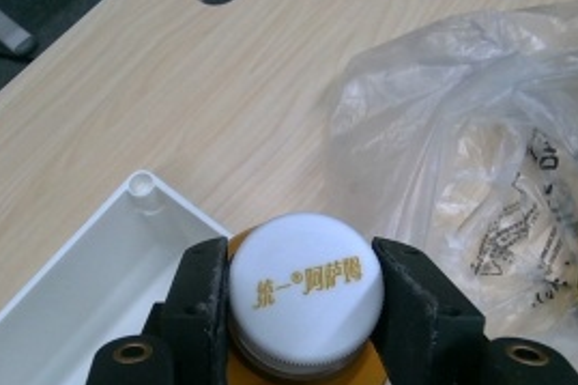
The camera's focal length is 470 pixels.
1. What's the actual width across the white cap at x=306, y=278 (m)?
0.030 metres
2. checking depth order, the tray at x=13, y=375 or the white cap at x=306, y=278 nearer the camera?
The white cap
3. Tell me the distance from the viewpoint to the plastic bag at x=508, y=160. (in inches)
14.2 inches
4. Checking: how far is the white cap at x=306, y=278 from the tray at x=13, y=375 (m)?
0.298 metres
